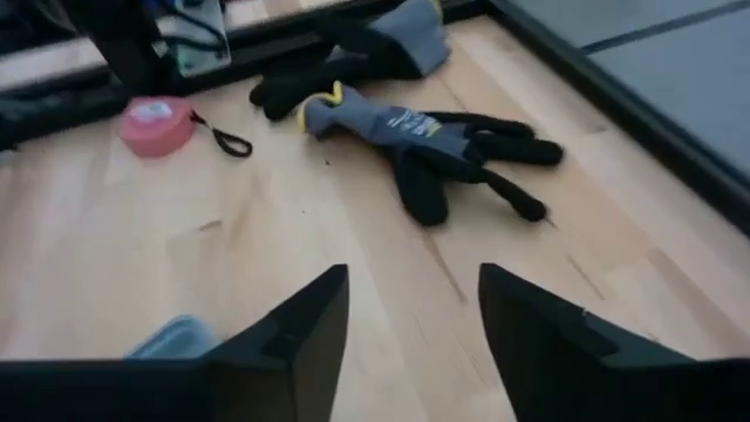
> What's the image-vertical offset of the pink tape measure seen at [158, 122] from the gripper's line in the wrist camera?
up 1.3 centimeters
> hmm, the pink tape measure seen at [158, 122]... left of my hand or right?
left
> how much further forward from the jaw tips to the pink tape measure seen at [158, 122]
24.6 centimeters
